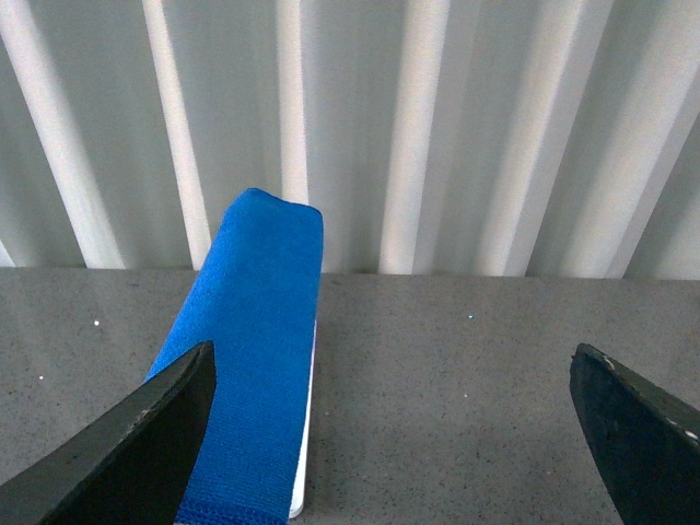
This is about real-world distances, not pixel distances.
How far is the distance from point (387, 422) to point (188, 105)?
1.366ft

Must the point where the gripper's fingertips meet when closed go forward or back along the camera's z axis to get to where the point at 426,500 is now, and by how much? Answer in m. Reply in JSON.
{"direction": "forward", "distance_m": 0.262}

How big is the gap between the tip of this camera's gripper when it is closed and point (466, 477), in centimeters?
33.8

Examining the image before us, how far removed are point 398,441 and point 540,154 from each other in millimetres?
400

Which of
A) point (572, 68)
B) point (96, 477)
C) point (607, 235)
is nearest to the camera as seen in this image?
point (96, 477)

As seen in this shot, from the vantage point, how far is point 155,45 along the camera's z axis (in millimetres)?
471

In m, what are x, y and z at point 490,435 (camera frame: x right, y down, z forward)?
(0.137, 0.162, 0.423)

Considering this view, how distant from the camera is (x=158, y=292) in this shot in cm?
59.9

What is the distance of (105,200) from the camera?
585 mm

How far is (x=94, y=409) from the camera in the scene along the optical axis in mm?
429

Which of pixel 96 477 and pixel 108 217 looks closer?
pixel 96 477

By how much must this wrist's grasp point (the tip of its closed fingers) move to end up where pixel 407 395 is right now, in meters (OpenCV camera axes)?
(0.052, 0.112, 0.360)

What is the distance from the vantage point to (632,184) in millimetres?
587

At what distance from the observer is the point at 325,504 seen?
1.169 ft

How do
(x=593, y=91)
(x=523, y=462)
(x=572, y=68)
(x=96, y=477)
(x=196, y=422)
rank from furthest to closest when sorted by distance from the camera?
(x=593, y=91)
(x=572, y=68)
(x=523, y=462)
(x=196, y=422)
(x=96, y=477)

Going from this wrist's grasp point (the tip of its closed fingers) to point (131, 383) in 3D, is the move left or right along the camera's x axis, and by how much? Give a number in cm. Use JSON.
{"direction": "left", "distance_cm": 24.0}

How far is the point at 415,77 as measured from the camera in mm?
509

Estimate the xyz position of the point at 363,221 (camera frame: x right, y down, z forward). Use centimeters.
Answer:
(2.0, -7.1, 65.4)

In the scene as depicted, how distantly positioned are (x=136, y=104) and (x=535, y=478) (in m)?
0.617

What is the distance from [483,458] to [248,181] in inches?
17.94

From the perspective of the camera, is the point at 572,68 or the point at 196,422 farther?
the point at 572,68

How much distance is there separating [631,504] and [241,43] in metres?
0.566

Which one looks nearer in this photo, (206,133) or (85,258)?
(206,133)

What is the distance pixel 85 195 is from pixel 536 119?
0.591 metres

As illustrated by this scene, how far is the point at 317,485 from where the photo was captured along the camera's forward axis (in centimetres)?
37.1

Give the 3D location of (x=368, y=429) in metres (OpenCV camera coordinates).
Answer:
(0.018, 0.155, 0.422)

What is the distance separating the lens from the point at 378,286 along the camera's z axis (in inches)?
25.25
